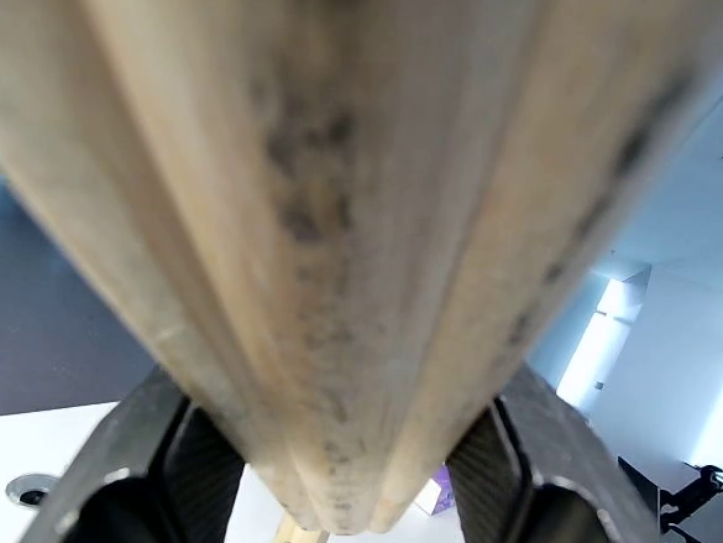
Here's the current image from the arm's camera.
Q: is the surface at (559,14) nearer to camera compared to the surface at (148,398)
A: Yes
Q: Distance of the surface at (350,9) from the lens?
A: Around 3.0cm
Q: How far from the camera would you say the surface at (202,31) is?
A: Around 3.0cm
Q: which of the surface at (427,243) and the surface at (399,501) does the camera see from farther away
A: The surface at (399,501)
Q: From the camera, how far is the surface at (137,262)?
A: Around 4.3cm
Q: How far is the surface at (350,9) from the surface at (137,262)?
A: Around 3.4cm
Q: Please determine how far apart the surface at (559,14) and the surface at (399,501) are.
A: Around 9.5cm
